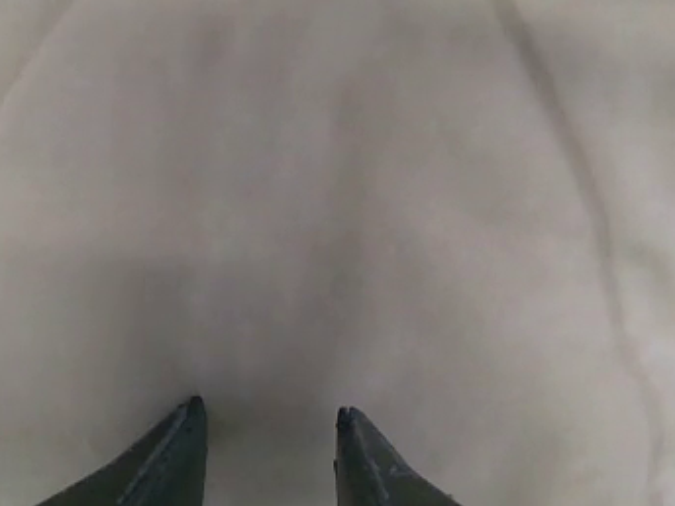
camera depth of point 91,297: 5.5 inches
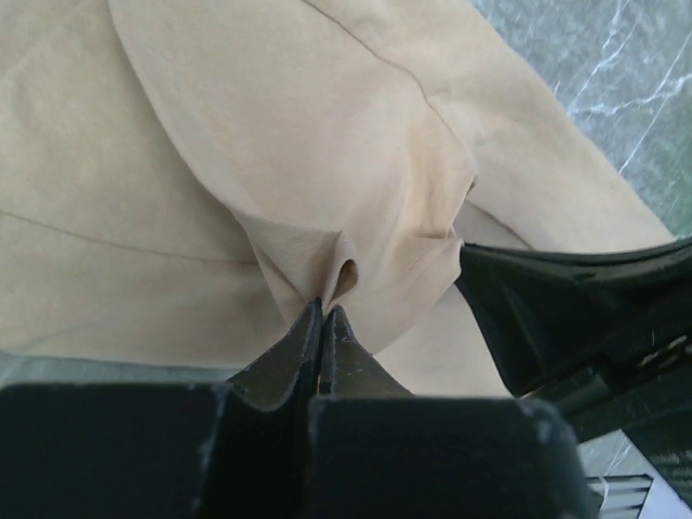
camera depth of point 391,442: 1.2 inches
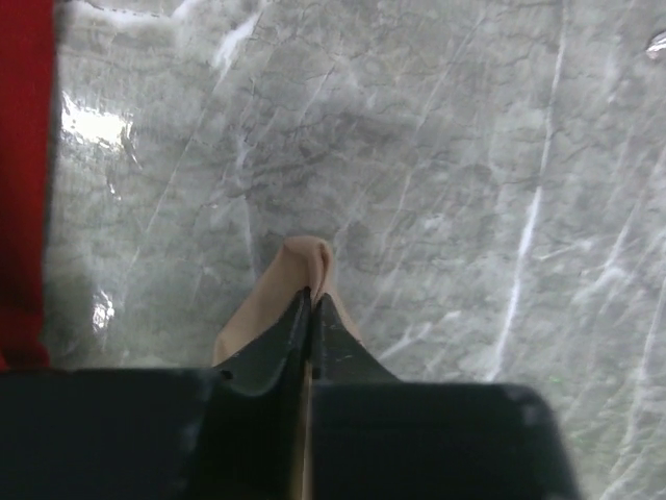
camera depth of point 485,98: 6.3 inches
